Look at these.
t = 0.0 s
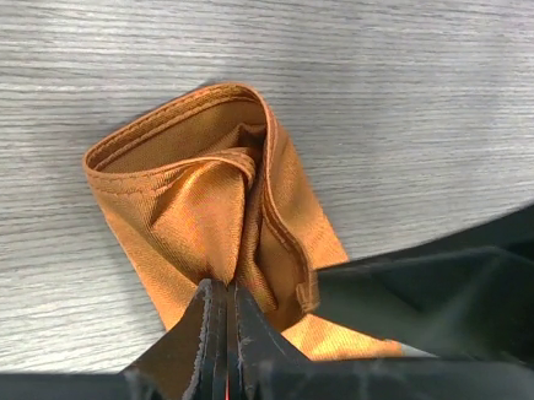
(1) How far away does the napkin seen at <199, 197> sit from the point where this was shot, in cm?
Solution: approximately 14.3 centimeters
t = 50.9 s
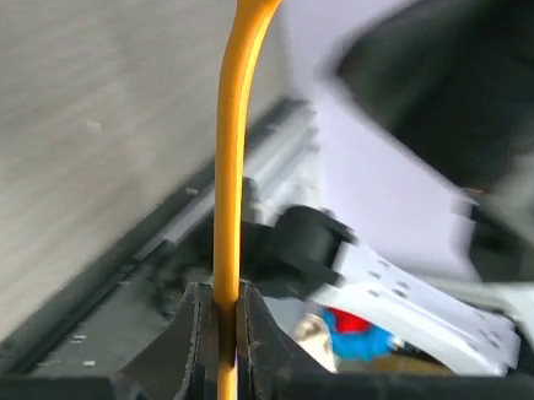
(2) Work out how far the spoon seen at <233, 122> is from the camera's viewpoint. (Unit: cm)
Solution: approximately 10.5 centimeters
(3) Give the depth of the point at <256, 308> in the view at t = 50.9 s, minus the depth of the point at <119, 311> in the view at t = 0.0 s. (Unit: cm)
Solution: -6.7 centimeters
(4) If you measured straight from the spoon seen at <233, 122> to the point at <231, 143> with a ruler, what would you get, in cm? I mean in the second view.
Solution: approximately 0.5 centimeters
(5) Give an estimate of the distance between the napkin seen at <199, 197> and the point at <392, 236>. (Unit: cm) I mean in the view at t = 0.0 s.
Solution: approximately 12.9 centimeters
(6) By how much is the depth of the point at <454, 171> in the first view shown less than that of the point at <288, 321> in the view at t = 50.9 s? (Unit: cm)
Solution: 52.3 centimeters
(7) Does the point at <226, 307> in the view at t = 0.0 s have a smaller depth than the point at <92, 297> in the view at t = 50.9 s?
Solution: yep
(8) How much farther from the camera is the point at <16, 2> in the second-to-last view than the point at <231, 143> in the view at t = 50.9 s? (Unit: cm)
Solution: 3.5 centimeters
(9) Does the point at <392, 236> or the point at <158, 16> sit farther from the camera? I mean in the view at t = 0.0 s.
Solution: the point at <392, 236>
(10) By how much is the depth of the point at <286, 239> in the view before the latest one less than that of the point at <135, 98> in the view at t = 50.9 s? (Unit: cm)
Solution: 26.5 centimeters
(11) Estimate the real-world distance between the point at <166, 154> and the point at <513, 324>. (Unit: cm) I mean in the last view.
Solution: approximately 38.1 centimeters
